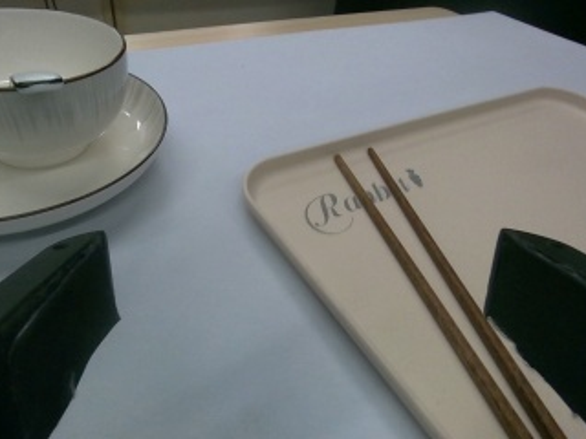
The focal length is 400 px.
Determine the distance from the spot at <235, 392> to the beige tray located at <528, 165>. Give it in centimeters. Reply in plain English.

Best guess: 28.4 cm.

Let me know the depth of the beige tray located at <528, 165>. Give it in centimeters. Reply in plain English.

The depth is 32.2 cm.

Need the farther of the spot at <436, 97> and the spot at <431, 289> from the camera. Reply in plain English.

the spot at <436, 97>

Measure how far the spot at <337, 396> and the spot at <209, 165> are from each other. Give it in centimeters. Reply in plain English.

Best guess: 16.4 cm.

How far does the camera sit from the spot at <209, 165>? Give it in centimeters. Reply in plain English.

The spot at <209, 165> sits about 26.4 cm away.

